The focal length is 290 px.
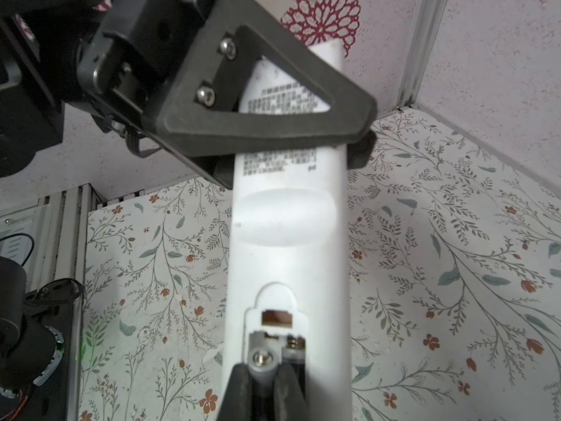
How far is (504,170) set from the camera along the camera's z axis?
51.1cm

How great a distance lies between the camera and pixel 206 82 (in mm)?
115

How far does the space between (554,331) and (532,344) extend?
0.033 meters

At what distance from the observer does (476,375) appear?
0.302 meters

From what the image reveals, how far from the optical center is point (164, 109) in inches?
4.46

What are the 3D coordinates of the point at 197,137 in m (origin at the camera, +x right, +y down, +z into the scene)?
(-0.034, -0.028, 0.115)

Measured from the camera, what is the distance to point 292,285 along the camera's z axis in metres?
0.105

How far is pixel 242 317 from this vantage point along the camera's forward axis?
10.8 centimetres

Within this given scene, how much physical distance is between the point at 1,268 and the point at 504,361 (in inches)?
20.09

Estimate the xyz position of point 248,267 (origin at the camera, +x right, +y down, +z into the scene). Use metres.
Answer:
(-0.013, 0.021, 0.113)

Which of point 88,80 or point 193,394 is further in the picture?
point 193,394

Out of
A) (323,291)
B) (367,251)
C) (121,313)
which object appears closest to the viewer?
(323,291)

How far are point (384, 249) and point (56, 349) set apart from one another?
42.6cm

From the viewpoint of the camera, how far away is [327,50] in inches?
4.79

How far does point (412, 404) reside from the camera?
0.939 ft

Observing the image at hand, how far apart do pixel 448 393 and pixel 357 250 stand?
179 millimetres

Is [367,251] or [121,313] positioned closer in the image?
[121,313]

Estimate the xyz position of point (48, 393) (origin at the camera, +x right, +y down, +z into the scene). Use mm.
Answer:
(-247, 183, 286)

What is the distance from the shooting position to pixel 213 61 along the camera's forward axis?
0.115 meters

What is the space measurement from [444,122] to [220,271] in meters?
0.553

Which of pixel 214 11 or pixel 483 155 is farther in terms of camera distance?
pixel 483 155

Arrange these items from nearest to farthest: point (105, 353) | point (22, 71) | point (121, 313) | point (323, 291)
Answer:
point (323, 291) < point (22, 71) < point (105, 353) < point (121, 313)

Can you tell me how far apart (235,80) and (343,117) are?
0.051 metres
